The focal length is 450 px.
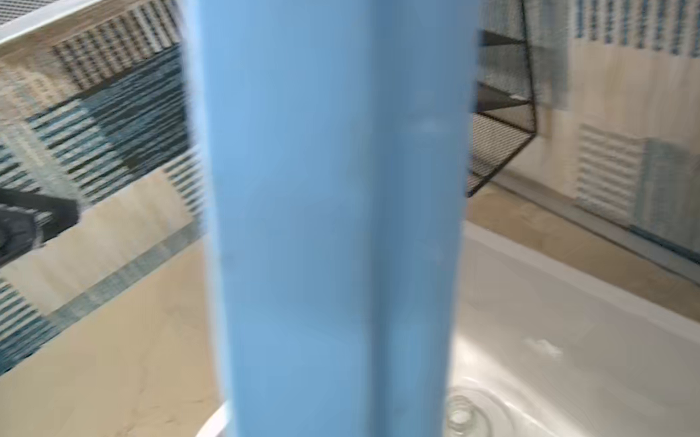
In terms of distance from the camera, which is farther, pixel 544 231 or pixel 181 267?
pixel 181 267

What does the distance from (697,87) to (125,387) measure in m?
0.66

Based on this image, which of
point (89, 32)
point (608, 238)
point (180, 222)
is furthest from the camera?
point (180, 222)

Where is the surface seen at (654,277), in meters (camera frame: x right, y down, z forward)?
(0.307, 0.054, 0.444)

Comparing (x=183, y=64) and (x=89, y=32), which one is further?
(x=183, y=64)

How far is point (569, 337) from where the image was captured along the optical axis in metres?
0.32

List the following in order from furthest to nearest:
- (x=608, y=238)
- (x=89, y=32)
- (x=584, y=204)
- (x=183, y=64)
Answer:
(x=183, y=64)
(x=89, y=32)
(x=584, y=204)
(x=608, y=238)

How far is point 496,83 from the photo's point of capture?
1.773 ft

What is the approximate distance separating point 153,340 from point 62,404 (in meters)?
0.12

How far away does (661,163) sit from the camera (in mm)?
434

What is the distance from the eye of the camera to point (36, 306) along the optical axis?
70.5 centimetres

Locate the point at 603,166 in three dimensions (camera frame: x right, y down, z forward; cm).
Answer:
(28.6, -5.6, 49.3)

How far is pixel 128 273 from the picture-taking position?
2.494 feet

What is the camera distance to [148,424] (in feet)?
1.66

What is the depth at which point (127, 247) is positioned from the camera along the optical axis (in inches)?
29.21

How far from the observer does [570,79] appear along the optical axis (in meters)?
0.47

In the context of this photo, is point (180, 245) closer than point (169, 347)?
No

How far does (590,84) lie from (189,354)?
53.7 cm

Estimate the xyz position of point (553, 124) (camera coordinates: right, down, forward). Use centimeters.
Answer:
(24.4, -10.5, 52.0)

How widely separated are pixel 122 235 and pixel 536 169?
0.63m

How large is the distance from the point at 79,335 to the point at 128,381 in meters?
0.15

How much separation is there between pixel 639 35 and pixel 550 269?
0.789ft

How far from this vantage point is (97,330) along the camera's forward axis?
0.64m
